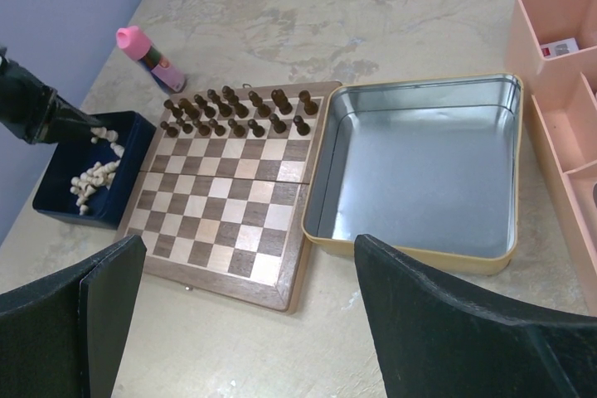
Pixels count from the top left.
**Along the approach axis only, how far from the fingertips to the metal tin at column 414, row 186?
(A) 17.1 cm
(B) 78.7 cm
(C) 36.7 cm
(D) 8.0 cm**
A

**Along the approach axis only, how far from the fingertips to the board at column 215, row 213?
(A) 40.1 cm
(B) 19.5 cm
(C) 9.5 cm**
B

**How far across, left or right, is the metal tin from the jaws?
(A) right by 17.4 cm
(B) left by 17.4 cm**
A

**How far does the board sit to either side of the jaws?
(A) left by 4.5 cm
(B) right by 4.5 cm**
A

